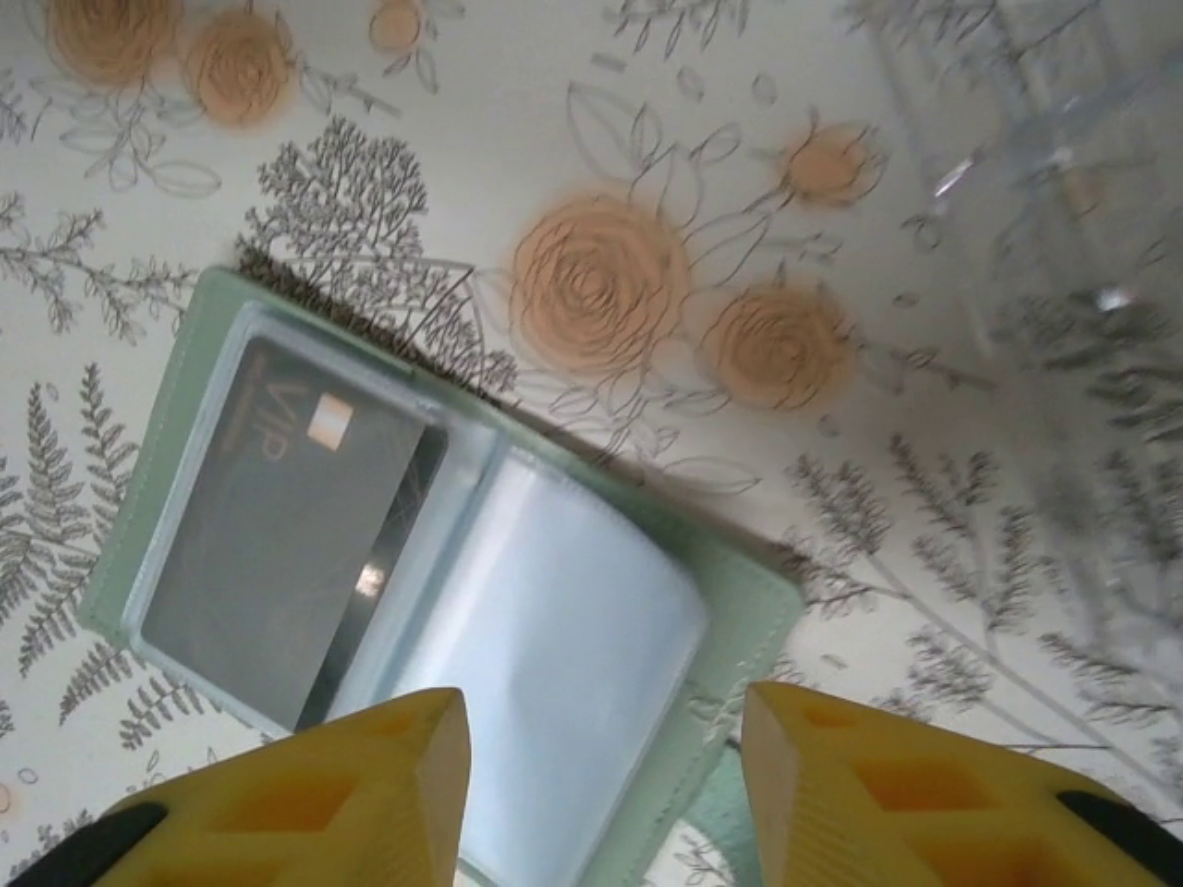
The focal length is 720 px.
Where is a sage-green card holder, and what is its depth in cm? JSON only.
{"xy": [342, 536], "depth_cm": 16.8}
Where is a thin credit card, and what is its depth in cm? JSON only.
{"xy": [315, 475], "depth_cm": 16.7}
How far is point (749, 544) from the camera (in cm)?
15.8
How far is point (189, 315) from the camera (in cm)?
17.6
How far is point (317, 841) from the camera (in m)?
0.059
